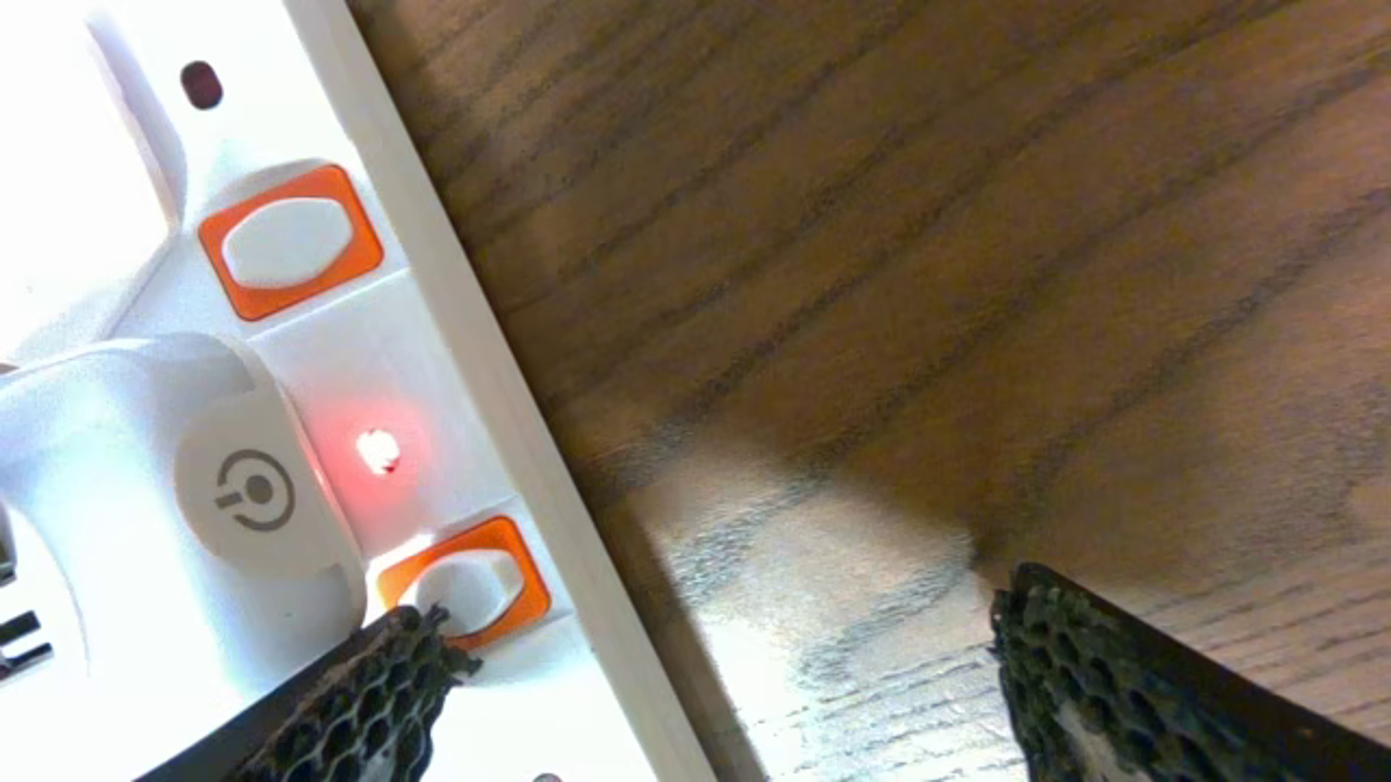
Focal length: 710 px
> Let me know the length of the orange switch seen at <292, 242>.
2.2 centimetres.
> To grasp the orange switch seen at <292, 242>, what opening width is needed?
1.5 centimetres.
